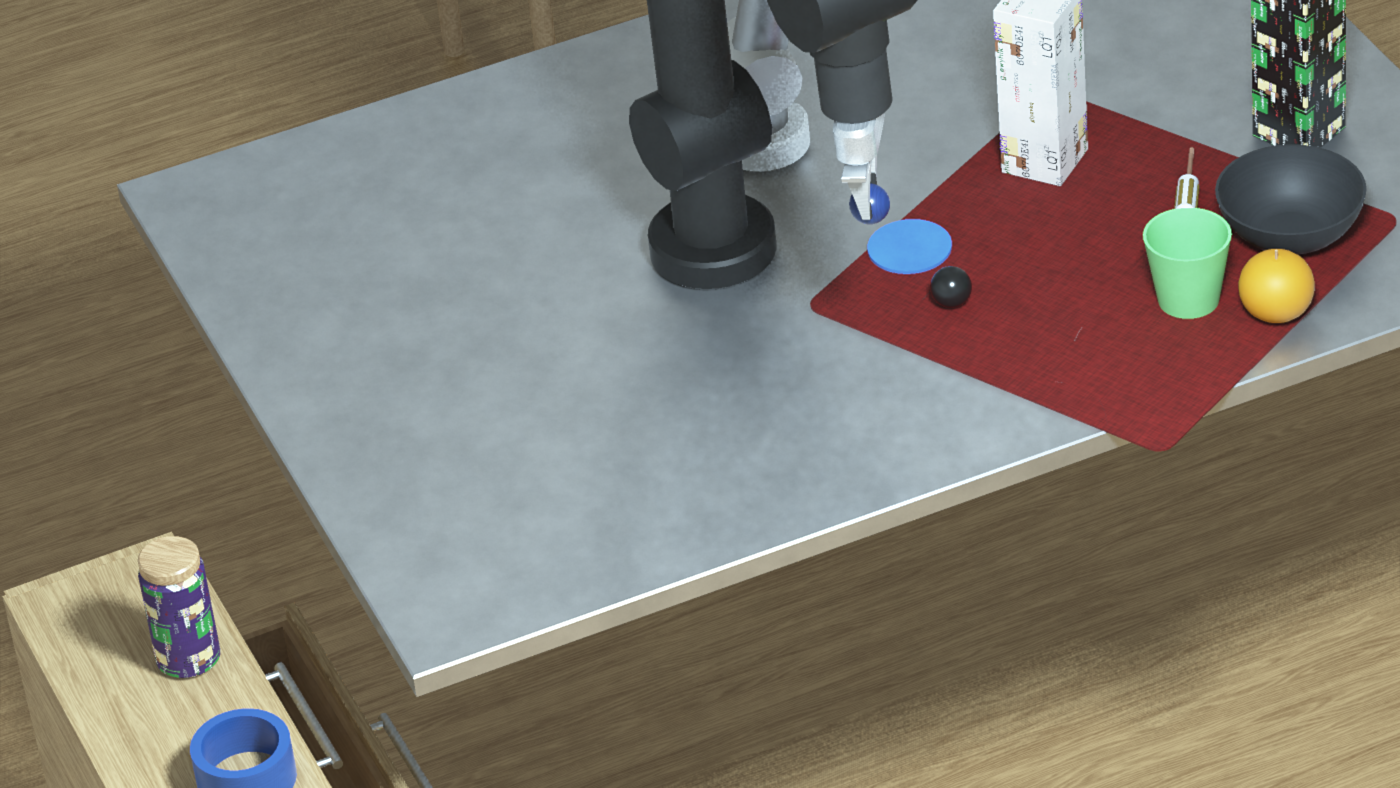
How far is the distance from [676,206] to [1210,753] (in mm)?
961

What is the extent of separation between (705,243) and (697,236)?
12mm

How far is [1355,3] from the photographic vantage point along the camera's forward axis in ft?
21.417

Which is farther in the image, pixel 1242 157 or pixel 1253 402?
pixel 1253 402

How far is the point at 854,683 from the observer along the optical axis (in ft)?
18.254

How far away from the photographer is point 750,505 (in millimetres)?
4718

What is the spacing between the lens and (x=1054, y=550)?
5714 millimetres

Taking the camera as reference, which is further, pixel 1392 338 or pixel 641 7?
pixel 641 7

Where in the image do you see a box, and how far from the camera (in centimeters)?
[1041,87], 500.0 centimeters

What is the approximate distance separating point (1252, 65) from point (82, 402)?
1743mm

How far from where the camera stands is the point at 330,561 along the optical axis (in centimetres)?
580.8

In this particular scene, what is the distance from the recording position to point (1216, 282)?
15.942 ft

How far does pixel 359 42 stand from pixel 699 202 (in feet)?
5.876

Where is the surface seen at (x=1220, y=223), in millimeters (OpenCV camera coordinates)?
(527, -172, 4870)

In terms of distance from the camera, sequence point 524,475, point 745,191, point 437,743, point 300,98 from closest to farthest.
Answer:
point 524,475 < point 745,191 < point 437,743 < point 300,98

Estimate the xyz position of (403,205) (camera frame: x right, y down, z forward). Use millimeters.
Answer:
(-317, -202, 5146)

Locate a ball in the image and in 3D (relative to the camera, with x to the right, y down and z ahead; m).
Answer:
(951, 287), at (0.256, -0.108, 4.899)

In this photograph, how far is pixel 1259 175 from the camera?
5.004m

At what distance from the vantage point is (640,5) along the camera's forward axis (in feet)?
21.868
